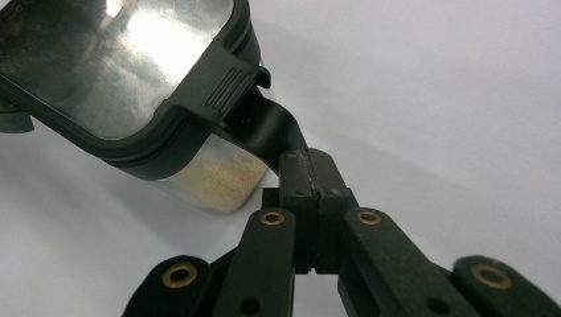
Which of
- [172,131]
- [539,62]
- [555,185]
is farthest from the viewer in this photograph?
[539,62]

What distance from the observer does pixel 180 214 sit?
16.8 centimetres

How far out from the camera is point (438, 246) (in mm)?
132

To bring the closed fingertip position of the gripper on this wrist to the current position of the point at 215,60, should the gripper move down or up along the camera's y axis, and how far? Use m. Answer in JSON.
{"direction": "up", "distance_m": 0.041}

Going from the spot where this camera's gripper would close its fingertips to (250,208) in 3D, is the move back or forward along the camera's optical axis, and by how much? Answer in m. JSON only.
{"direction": "forward", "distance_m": 0.047}

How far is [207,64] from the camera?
0.306 feet

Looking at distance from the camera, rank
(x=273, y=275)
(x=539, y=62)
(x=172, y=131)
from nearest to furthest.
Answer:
(x=273, y=275) → (x=172, y=131) → (x=539, y=62)

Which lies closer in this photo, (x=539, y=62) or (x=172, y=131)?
(x=172, y=131)

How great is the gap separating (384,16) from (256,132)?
0.15m

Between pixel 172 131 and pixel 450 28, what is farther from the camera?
pixel 450 28

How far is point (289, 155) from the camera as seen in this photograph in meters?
0.09

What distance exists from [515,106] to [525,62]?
29 millimetres

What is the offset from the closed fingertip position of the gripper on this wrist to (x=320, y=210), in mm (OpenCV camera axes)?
(2, 5, -38)

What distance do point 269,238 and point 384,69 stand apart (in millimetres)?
150

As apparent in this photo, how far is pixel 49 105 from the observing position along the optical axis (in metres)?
0.10

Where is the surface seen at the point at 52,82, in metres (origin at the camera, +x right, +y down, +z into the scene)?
(-0.079, -0.027, 0.099)

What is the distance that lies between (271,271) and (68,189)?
201 millimetres

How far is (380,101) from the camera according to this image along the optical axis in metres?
0.17

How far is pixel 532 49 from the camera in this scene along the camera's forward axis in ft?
0.52

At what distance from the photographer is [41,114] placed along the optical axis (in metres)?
0.10

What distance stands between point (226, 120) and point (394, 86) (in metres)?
0.12

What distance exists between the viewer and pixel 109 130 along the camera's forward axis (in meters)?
0.09

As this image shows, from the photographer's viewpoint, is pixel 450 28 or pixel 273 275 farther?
pixel 450 28

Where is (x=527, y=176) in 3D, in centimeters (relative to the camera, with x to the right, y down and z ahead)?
(11.7, 0.8, 13.4)

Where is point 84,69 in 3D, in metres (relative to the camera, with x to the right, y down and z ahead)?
(-0.068, -0.032, 0.100)

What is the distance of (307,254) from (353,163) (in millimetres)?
88

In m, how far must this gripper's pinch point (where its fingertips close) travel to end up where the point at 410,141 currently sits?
0.08
